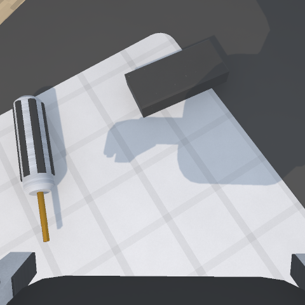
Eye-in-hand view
Can you tell how far the surface at (51, 61) is from the camera? Answer in inches.
That's 9.7 inches.
I need the actual distance from the block at pixel (176, 77) to the screwdriver at pixel (34, 152), not the on-screen one. Answer in inches.
Estimated: 4.2 inches.
Camera distance of the screwdriver at pixel (34, 152)? Answer in inches.
I'd say 7.9 inches.
